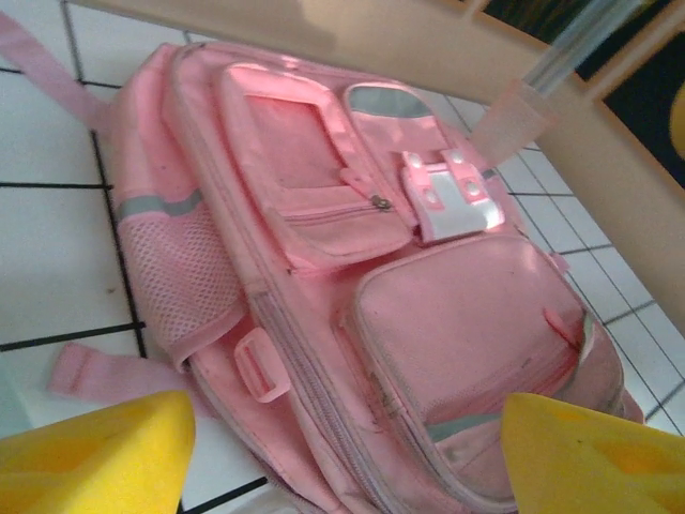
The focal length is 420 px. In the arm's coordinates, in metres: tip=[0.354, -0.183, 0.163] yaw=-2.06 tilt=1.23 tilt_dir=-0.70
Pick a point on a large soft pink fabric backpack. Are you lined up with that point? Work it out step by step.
Large soft pink fabric backpack: pixel (340, 275)
Going straight down, the gripper lands at: (220, 494)
Offset right in the image ≈ 0.051 m
Offset up in the image ≈ 0.123 m
Image right, in the arm's axes = (cos(yaw), sin(yaw)) = (cos(-2.06), sin(-2.06)) = (-0.470, -0.883)
Image up, in the arm's axes = (-sin(yaw), cos(yaw)) = (0.883, -0.470)
Move = offset right · image right + offset up · image up = 0.051 · (-0.470, -0.883) + 0.123 · (0.883, -0.470) = (0.085, -0.103) m
Goal = tip + move = (0.354, -0.183) + (0.085, -0.103) = (0.439, -0.286) m
Distance to move = √(0.085² + (-0.103)²) = 0.134 m
Lined up (within 0.02 m)? 0.134 ≥ 0.02, so no
